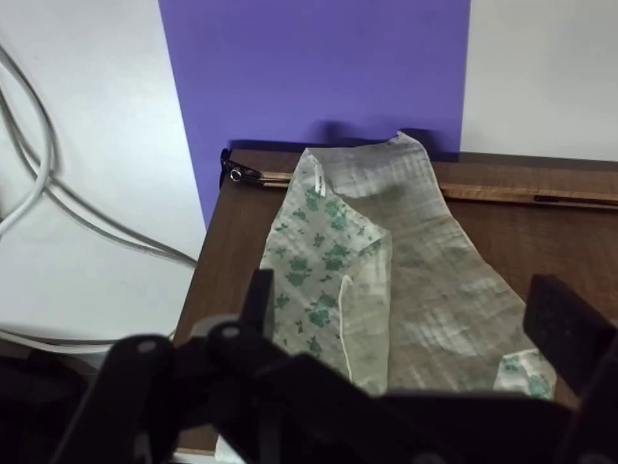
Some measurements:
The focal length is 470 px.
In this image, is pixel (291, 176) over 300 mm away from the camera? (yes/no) Yes.
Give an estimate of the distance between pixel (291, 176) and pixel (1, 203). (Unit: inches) 13.1 in.
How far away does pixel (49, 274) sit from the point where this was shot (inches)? 21.5 in.
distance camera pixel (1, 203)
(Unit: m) 0.506 m.
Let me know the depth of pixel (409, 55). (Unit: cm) 39.7 cm.
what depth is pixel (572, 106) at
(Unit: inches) 16.1 in.
